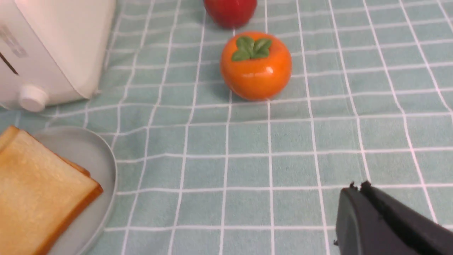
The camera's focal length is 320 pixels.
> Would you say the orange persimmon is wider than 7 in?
No
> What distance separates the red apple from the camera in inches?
17.6 in
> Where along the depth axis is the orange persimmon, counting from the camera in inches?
13.8 in
